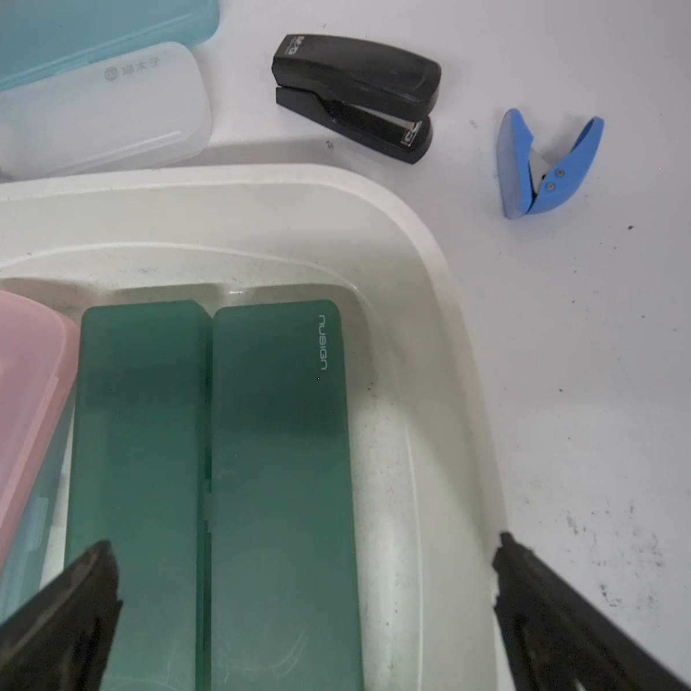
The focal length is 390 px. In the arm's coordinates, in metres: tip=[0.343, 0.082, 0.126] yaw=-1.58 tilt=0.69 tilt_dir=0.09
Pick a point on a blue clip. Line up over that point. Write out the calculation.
Blue clip: at (539, 185)
Where the gripper would land: (316, 500)
Gap right in the image ≈ 0.127 m
Gap up in the image ≈ 0.158 m
Image right, in the arm's axes = (cos(yaw), sin(yaw)) = (cos(-1.58), sin(-1.58)) = (-0.009, -1.000)
Image up, in the arm's axes = (-sin(yaw), cos(yaw)) = (1.000, -0.009)
Move = gap right · image right + gap up · image up = 0.127 · (-0.009, -1.000) + 0.158 · (1.000, -0.009) = (0.157, -0.128) m
Goal = tip + move = (0.343, 0.082) + (0.157, -0.128) = (0.500, -0.046) m
Distance to move = √(0.157² + (-0.128)²) = 0.203 m
Lined up before moving (within 0.02 m)? 0.203 ≥ 0.02, so no
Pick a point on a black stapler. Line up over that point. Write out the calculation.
Black stapler: at (363, 87)
Where the gripper would land: (316, 500)
Gap right in the image ≈ 0.028 m
Gap up in the image ≈ 0.209 m
Image right, in the arm's axes = (cos(yaw), sin(yaw)) = (cos(-1.58), sin(-1.58)) = (-0.009, -1.000)
Image up, in the arm's axes = (-sin(yaw), cos(yaw)) = (1.000, -0.009)
Move = gap right · image right + gap up · image up = 0.028 · (-0.009, -1.000) + 0.209 · (1.000, -0.009) = (0.209, -0.030) m
Goal = tip + move = (0.343, 0.082) + (0.209, -0.030) = (0.552, 0.052) m
Distance to move = √(0.209² + (-0.030)²) = 0.211 m
Lined up before moving (within 0.02 m)? 0.211 ≥ 0.02, so no
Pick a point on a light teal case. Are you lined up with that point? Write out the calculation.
Light teal case: at (6, 44)
Where the gripper would land: (316, 500)
Gap right in the image ≈ -0.227 m
Gap up in the image ≈ 0.288 m
Image right, in the arm's axes = (cos(yaw), sin(yaw)) = (cos(-1.58), sin(-1.58)) = (-0.009, -1.000)
Image up, in the arm's axes = (-sin(yaw), cos(yaw)) = (1.000, -0.009)
Move = gap right · image right + gap up · image up = -0.227 · (-0.009, -1.000) + 0.288 · (1.000, -0.009) = (0.290, 0.224) m
Goal = tip + move = (0.343, 0.082) + (0.290, 0.224) = (0.633, 0.306) m
Distance to move = √(0.290² + 0.224²) = 0.366 m
Lined up (within 0.02 m)? 0.366 ≥ 0.02, so no
